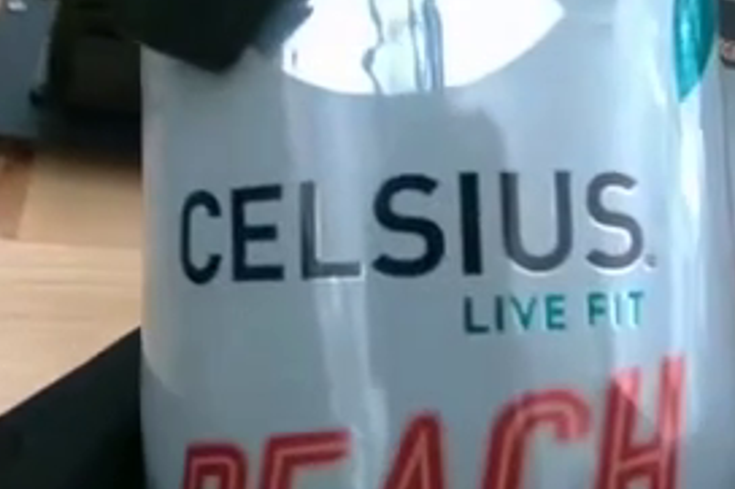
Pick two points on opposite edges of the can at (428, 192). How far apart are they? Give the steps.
Actual size ≈ 5.1 cm
Edge pixels: (148, 208), (726, 177)
Size in the image = √((726 − 148)² + (208 − 177)²) = 579 px
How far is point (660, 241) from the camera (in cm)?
7.0
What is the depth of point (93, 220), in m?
0.427
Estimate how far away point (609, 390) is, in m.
0.067
